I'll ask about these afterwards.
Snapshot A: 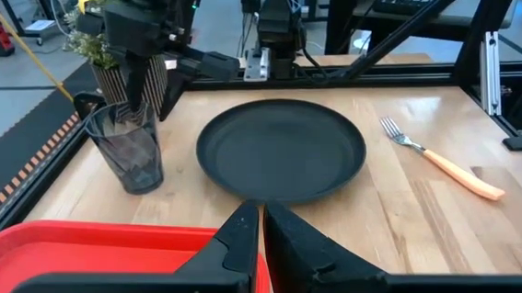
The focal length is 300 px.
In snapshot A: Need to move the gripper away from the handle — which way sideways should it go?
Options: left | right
left
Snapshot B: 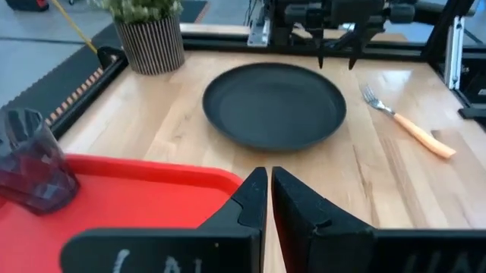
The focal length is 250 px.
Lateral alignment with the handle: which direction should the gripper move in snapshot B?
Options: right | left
right
